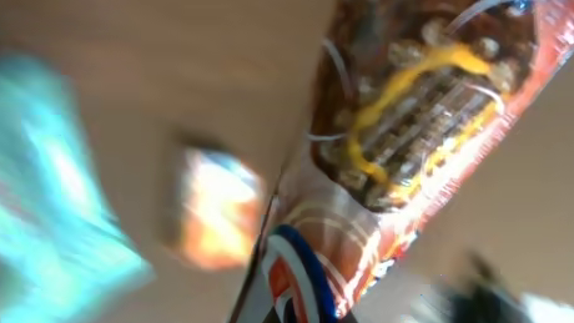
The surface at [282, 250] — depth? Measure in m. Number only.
0.086
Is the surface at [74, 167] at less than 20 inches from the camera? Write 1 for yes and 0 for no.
1
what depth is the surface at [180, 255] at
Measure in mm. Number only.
314
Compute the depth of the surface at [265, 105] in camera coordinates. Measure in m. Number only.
0.387
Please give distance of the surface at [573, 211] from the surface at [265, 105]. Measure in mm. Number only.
638
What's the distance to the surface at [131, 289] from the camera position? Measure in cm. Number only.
28.0
